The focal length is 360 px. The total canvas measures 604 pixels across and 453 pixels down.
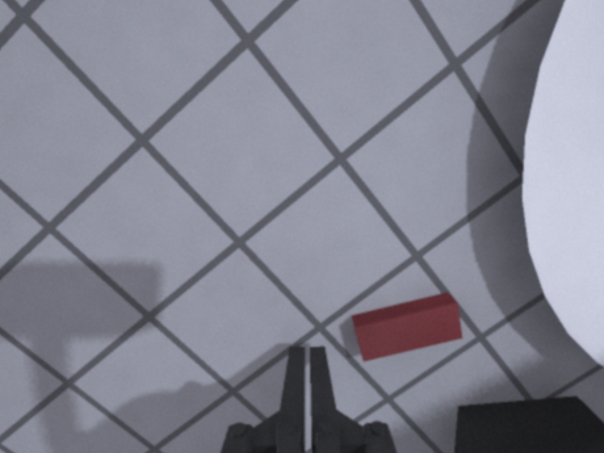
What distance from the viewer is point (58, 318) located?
158 millimetres

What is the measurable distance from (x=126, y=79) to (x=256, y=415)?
0.516 ft

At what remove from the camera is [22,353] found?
16.3 cm

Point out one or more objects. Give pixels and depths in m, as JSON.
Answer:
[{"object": "block", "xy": [407, 326], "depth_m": 0.152}]

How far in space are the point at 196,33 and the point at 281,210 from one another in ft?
0.229

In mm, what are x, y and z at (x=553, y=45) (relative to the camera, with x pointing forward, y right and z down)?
(113, 79, -57)

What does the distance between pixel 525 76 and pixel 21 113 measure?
0.186 m

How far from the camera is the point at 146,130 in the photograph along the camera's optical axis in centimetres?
13.6

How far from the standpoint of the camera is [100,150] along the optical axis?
5.43 inches

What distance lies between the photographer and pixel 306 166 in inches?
5.57

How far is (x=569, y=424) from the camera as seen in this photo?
0.162 m

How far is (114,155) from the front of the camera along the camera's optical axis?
0.454ft

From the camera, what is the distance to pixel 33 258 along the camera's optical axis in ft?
0.491

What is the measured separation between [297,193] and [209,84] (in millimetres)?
51

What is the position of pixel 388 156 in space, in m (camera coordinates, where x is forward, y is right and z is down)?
(0.141, 0.034, -0.027)
